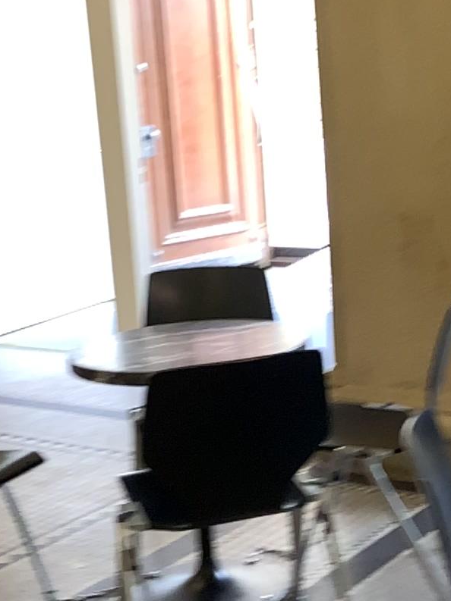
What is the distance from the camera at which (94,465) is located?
14.9 feet

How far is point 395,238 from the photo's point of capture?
4170 millimetres

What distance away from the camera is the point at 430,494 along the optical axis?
182 cm

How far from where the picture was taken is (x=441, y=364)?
4.13 m

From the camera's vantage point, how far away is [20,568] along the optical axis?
364 cm
